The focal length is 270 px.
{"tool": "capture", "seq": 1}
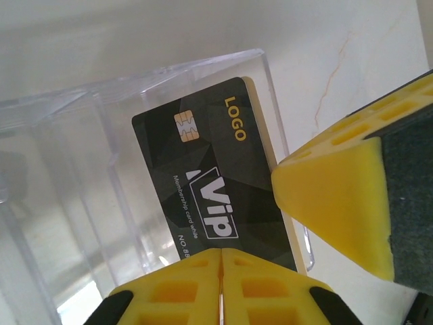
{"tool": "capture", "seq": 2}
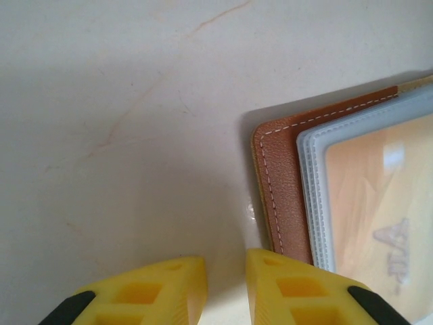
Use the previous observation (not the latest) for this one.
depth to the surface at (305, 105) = 22.1 centimetres
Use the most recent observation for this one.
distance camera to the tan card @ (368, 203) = 9.9 centimetres
